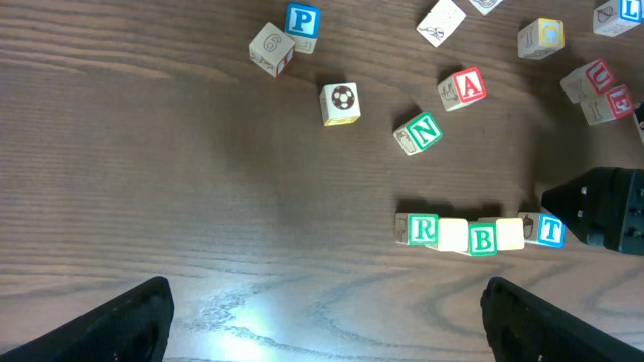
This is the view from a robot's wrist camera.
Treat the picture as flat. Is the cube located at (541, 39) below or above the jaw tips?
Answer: In the picture, the cube located at (541, 39) is above the jaw tips.
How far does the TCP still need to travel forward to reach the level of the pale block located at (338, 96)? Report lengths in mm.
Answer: Measured along the approach axis, the fingertips are short of the pale block located at (338, 96) by 227 mm.
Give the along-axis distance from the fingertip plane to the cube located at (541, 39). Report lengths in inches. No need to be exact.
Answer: The remaining forward travel before the fingers are even with the cube located at (541, 39) is 12 in.
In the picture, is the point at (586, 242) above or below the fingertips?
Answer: The point at (586, 242) appears above the fingertips in the picture.
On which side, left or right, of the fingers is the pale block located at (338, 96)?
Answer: Compared with the jaws, the pale block located at (338, 96) is off to the right.
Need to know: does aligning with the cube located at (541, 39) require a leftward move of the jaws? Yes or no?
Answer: no
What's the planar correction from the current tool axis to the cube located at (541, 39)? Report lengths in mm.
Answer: To line the gripper up with the cube located at (541, 39) in its own frame, it should move 226 mm right and 57 mm up.
